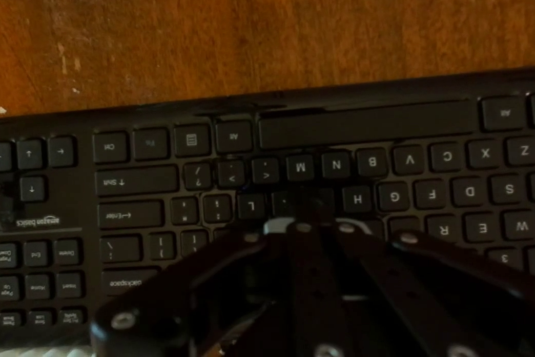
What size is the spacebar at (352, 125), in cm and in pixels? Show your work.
Actual size ≈ 11.0 cm
Edge pixels: (260, 133), (471, 116)
Size in the image = √((471 − 260)² + (133 − 116)²) = 212 px
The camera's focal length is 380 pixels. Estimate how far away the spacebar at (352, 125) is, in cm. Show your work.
Distance = focal length × actual size ÷ size in the image = 380 × 11.0 ÷ 212 = 19.7 cm
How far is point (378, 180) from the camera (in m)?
0.201
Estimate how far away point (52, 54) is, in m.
0.232
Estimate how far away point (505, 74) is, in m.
0.198
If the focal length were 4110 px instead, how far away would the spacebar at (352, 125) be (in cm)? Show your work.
Distance = focal length × actual size ÷ size in the image = 4110 × 11.0 ÷ 212 = 213.3 cm
